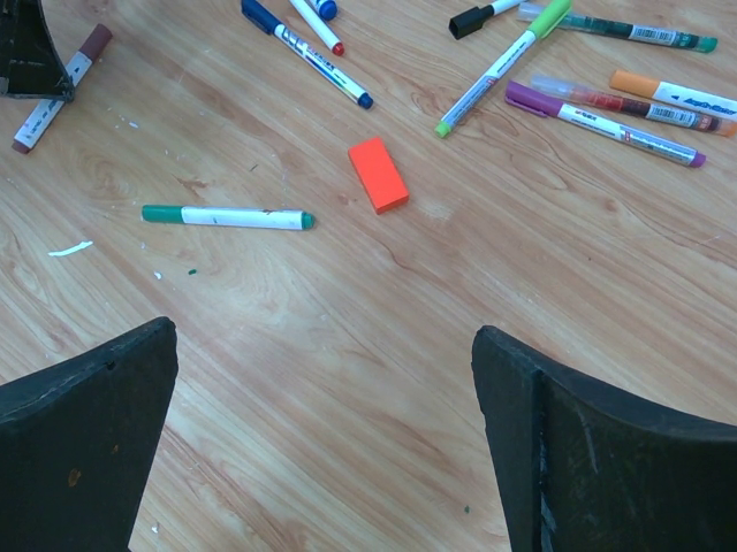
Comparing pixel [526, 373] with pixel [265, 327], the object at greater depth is pixel [265, 327].
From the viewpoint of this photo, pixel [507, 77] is 0.371 m away.
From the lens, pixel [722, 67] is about 0.368 m away.
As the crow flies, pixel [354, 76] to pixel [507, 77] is 0.114 m.
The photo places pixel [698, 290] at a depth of 0.328 m.
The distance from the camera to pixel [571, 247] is 0.337 m.
